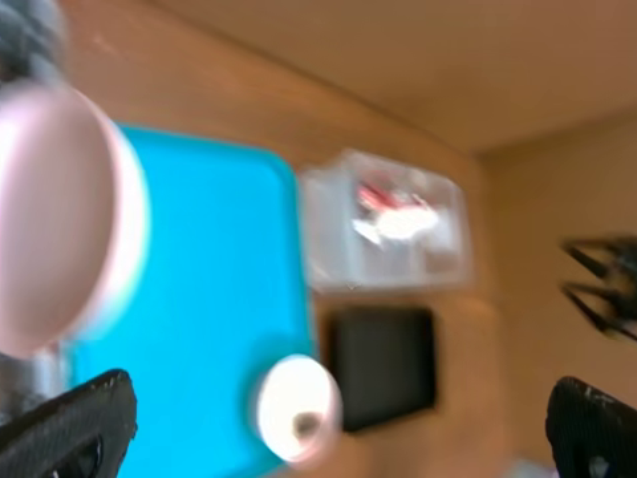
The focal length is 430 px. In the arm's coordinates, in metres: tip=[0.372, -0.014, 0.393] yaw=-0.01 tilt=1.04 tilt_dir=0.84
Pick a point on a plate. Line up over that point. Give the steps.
Plate: at (43, 218)
Where the gripper would land: (12, 358)
Gap right in the picture ≈ 0.001 m
Gap up in the picture ≈ 0.097 m
Picture right, in the arm's axes = (cos(yaw), sin(yaw)) = (cos(-0.01), sin(-0.01)) = (1.000, -0.010)
Picture up, in the arm's axes = (-sin(yaw), cos(yaw)) = (0.010, 1.000)
Move = gap right × picture right + gap up × picture up = 0.001 × (1.000, -0.010) + 0.097 × (0.010, 1.000) = (0.002, 0.097) m
New position = tip + move = (0.372, -0.014) + (0.002, 0.097) = (0.374, 0.083) m
Distance to move = √(0.002² + 0.097²) = 0.097 m
Lined up before moving (within 0.02 m)? 0.097 ≥ 0.02, so no
